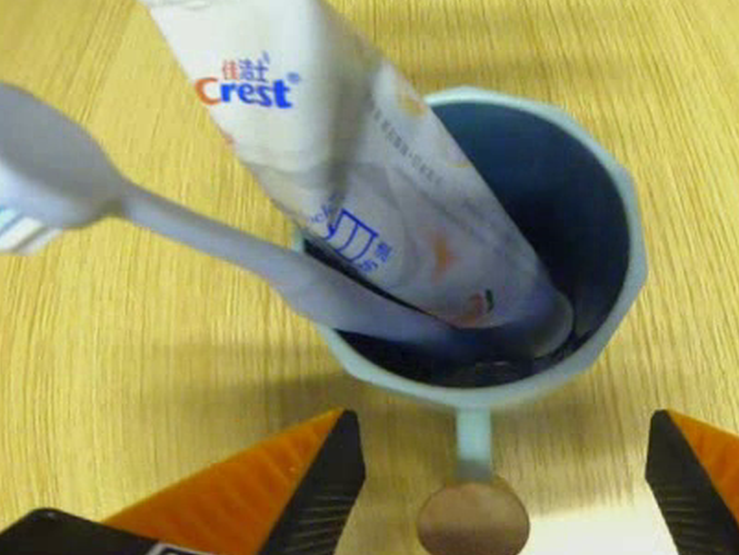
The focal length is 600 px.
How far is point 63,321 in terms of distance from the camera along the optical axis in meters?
0.281

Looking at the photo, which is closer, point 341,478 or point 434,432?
point 341,478

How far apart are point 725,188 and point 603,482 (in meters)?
0.164

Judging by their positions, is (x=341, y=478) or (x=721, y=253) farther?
(x=721, y=253)

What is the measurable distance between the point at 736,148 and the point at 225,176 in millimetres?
258

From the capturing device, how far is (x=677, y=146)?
0.250 metres

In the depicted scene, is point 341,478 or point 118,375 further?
point 118,375

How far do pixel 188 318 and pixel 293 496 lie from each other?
6.63 inches

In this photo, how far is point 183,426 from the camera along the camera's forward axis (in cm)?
25.4

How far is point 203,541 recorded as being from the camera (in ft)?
0.317

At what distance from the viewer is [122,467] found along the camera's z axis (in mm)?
256

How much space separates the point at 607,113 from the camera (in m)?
0.263

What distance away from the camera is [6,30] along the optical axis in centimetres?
36.4

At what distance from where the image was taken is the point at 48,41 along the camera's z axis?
350 millimetres

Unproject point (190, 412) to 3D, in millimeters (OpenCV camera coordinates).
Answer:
(-82, 71, 255)

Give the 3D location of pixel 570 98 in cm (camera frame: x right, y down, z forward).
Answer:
(10.0, -10.1, 27.0)

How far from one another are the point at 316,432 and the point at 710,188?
21.6 cm

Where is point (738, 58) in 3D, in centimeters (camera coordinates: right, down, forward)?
(20.2, -13.3, 25.7)

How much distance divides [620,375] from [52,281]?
11.15 inches

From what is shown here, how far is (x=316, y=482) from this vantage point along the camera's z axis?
4.89 inches

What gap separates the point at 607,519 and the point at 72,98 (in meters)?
0.384
